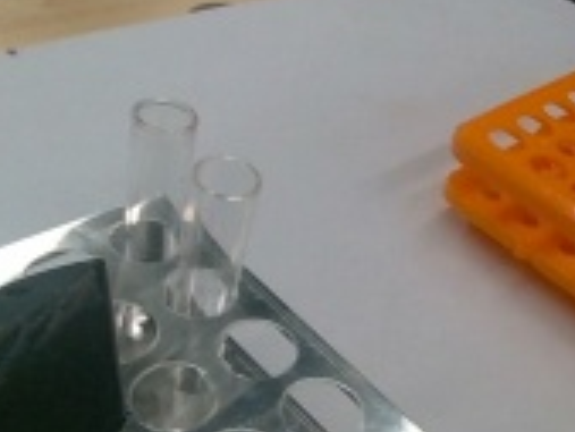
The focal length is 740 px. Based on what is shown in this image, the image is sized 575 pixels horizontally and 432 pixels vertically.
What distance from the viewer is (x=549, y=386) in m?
0.27

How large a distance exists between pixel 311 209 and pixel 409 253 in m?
0.05

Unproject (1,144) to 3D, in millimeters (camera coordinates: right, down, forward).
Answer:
(-122, -30, 347)

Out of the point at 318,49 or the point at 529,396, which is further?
the point at 318,49

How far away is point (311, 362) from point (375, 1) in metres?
0.39

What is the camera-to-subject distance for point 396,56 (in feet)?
1.51

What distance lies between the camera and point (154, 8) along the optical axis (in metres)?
0.51

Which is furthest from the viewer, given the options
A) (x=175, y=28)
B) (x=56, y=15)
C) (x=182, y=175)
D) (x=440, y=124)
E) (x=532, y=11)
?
(x=532, y=11)

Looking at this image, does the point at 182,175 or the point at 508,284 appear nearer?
the point at 182,175

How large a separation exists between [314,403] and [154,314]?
0.147 ft

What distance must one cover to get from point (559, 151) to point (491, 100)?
4.74 inches

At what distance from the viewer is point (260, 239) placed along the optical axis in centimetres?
31.7

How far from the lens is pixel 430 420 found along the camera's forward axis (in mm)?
252

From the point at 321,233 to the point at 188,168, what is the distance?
0.15 meters

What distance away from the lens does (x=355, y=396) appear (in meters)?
0.17

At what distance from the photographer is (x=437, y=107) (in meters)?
0.42

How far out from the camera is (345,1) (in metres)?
0.51

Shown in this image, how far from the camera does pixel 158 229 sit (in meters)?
0.20

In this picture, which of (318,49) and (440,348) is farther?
(318,49)

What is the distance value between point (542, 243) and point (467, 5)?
0.29 meters

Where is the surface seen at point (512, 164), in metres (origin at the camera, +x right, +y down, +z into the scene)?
(0.094, -0.021, 0.298)

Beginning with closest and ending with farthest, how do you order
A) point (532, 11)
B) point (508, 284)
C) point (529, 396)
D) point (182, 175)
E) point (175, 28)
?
1. point (182, 175)
2. point (529, 396)
3. point (508, 284)
4. point (175, 28)
5. point (532, 11)

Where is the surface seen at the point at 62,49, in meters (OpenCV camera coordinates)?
(-0.115, -0.087, 0.417)
